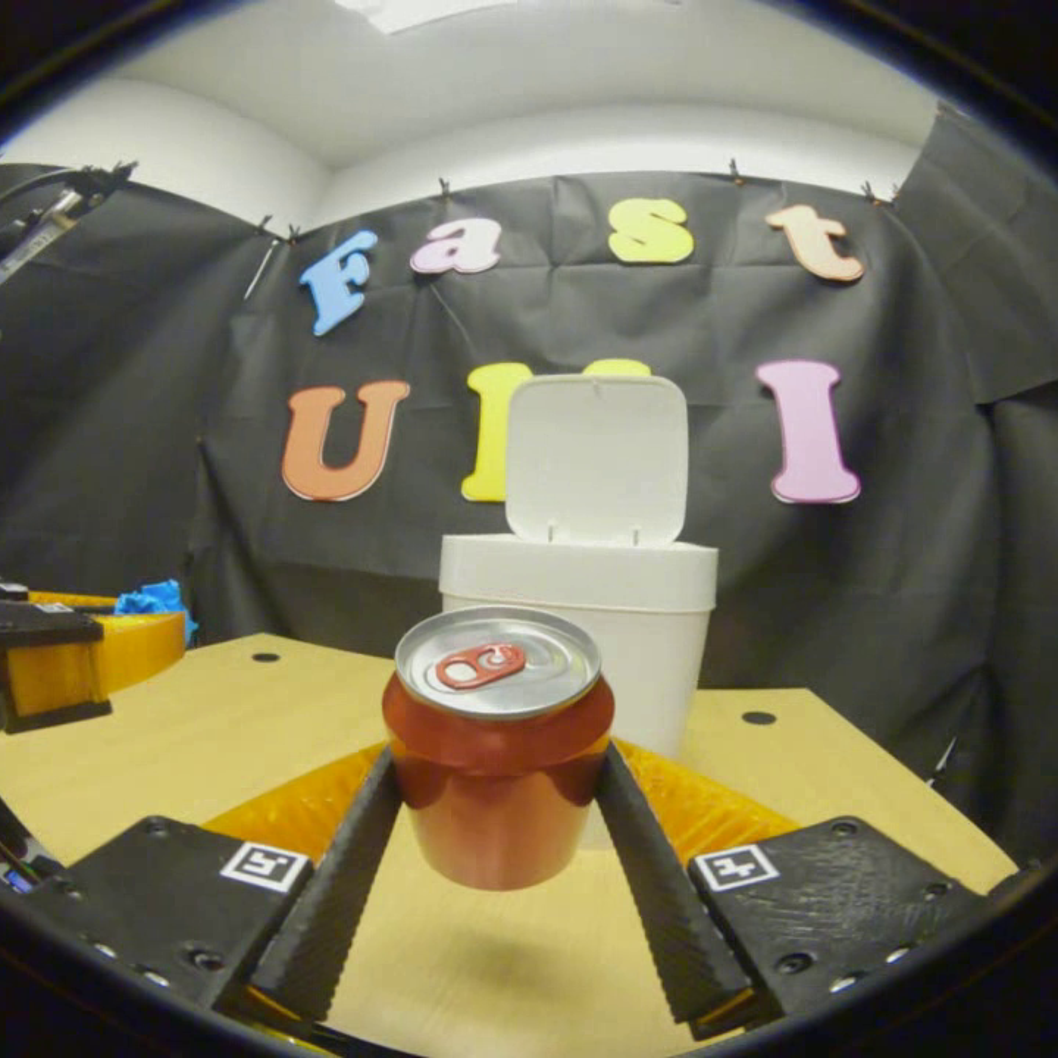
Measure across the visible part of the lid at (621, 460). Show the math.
True span ≈ 18.9 cm
Opposite edges: (507, 458), (686, 462)
Span in pixels = √((686 - 507)² + (462 - 458)²) = 179 px
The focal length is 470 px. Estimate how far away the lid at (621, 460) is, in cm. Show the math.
Depth = focal length · true span / span in pixels = 470 · 18.9 / 179 = 49.6 cm
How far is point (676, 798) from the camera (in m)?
0.09
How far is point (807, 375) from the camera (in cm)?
66.4
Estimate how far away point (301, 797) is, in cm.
9.4
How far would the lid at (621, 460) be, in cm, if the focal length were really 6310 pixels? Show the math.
Depth = focal length · true span / span in pixels = 6310 · 18.9 / 179 = 666.3 cm
